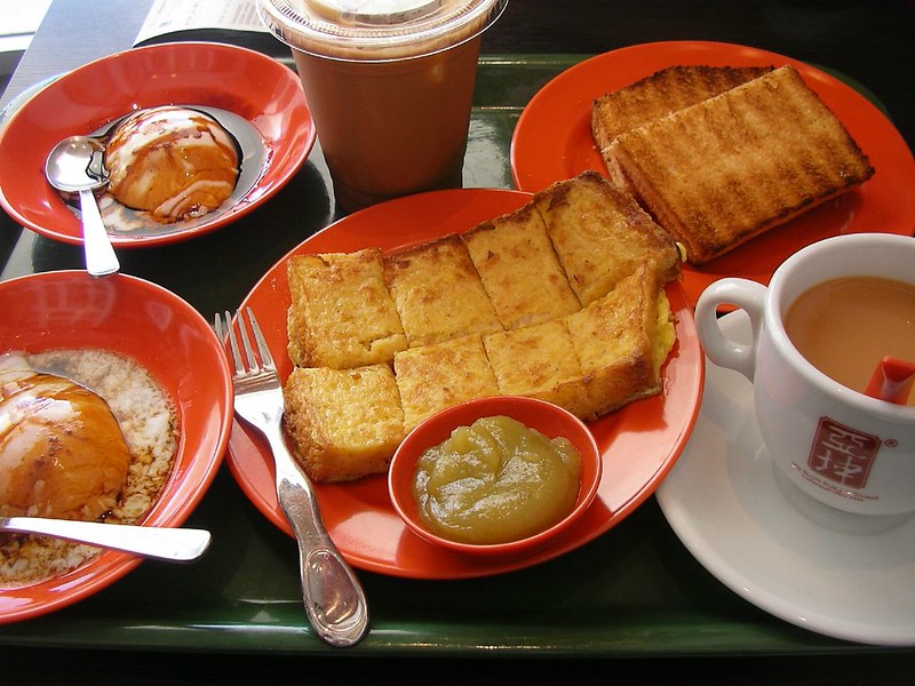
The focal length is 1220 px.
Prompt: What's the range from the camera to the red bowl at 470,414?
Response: 48.3 cm

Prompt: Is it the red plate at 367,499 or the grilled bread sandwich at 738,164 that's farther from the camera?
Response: The grilled bread sandwich

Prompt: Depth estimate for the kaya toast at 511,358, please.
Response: 51.7 cm

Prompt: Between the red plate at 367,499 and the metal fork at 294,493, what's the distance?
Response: 3.1 cm

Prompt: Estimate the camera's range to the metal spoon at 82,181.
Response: 61.1 cm

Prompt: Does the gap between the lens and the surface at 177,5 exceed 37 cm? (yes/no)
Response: Yes

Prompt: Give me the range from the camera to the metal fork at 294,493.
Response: 47.0 cm

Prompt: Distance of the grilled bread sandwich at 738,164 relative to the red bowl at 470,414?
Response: 22.2 cm

